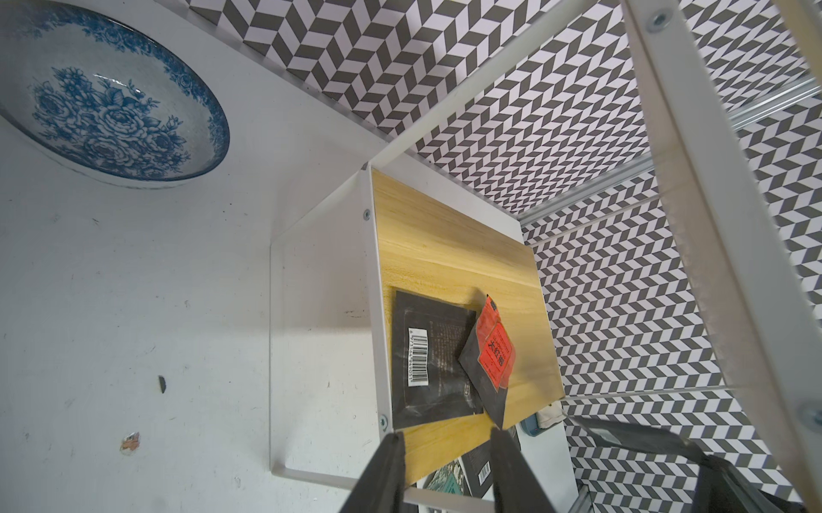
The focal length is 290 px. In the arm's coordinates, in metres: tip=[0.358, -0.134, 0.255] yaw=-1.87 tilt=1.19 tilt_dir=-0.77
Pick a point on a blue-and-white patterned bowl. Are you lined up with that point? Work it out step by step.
Blue-and-white patterned bowl: at (101, 95)
Spot straight below the gripper: (212, 439)
Offset right in the image ≈ -0.148 m
Offset up in the image ≈ 0.212 m
Image right, in the arm's axes = (cos(yaw), sin(yaw)) = (cos(-1.87), sin(-1.87)) = (-0.295, -0.956)
Image up, in the arm's axes = (-sin(yaw), cos(yaw)) = (0.956, -0.295)
Move = offset right × image right + offset up × image up = -0.148 × (-0.295, -0.956) + 0.212 × (0.956, -0.295) = (0.246, 0.079) m
New position = tip + move = (0.358, -0.134) + (0.246, 0.079) = (0.604, -0.055) m
Distance to move = √(0.246² + 0.079²) = 0.258 m
Lined up (within 0.02 m)? 0.258 ≥ 0.02, so no
